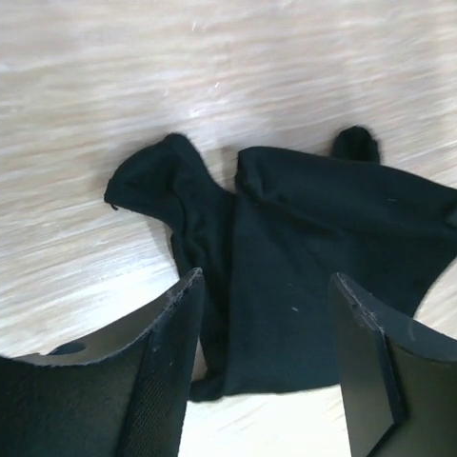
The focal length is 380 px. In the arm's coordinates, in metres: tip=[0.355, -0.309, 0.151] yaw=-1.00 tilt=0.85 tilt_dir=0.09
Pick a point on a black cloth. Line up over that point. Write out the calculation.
Black cloth: at (307, 218)
Spot straight below the gripper: (186, 234)
Error right in the image ≈ 0.088 m
Error up in the image ≈ 0.007 m
Image right, in the arm's axes = (cos(yaw), sin(yaw)) = (cos(-1.00), sin(-1.00)) = (0.540, -0.841)
Image up, in the arm's axes = (-sin(yaw), cos(yaw)) = (0.841, 0.540)
Move = error right × image right + error up × image up = 0.088 × (0.540, -0.841) + 0.007 × (0.841, 0.540) = (0.053, -0.070) m
Goal = tip + move = (0.355, -0.309) + (0.053, -0.070) = (0.408, -0.379) m
Distance to move = √(0.053² + (-0.070)²) = 0.088 m
Lined up to begin with (within 0.02 m)? 0.088 ≥ 0.02, so no
